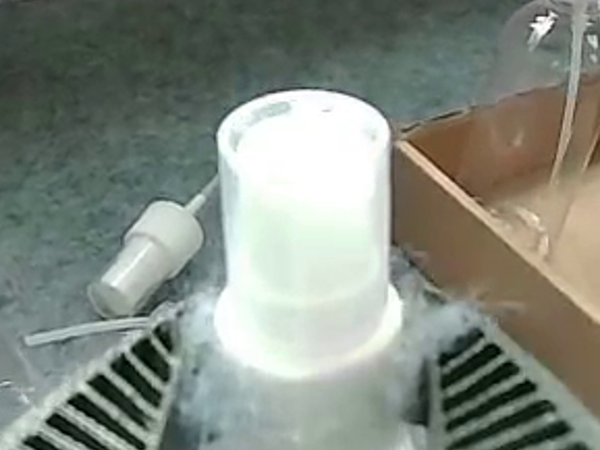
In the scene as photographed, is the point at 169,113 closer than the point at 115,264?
No

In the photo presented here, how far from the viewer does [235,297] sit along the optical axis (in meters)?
0.106

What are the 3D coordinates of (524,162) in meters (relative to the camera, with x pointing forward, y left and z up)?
(0.338, -0.080, 0.022)

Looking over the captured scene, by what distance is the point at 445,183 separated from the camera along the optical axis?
324 mm

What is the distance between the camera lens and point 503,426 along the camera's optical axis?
0.102 meters

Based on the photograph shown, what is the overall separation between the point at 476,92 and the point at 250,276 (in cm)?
36.6

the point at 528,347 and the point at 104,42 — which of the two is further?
the point at 104,42

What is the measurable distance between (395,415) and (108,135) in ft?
0.960

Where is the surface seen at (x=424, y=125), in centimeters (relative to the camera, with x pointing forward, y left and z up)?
(34.5, -4.6, 3.7)

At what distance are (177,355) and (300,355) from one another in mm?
18

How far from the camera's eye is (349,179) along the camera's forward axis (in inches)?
3.86

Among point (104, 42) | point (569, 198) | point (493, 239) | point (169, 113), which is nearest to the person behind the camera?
point (493, 239)

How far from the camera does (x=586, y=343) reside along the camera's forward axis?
0.951 feet

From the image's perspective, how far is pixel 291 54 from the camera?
1.491ft

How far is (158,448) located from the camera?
0.342ft

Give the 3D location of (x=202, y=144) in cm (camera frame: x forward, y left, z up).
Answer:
(39.1, 4.1, 3.4)

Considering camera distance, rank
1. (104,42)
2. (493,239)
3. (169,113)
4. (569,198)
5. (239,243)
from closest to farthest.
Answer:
(239,243) < (493,239) < (569,198) < (169,113) < (104,42)

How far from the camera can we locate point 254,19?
0.475 metres

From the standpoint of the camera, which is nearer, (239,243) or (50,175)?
(239,243)

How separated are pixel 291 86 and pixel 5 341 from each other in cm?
19.1

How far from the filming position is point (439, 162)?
0.357 meters
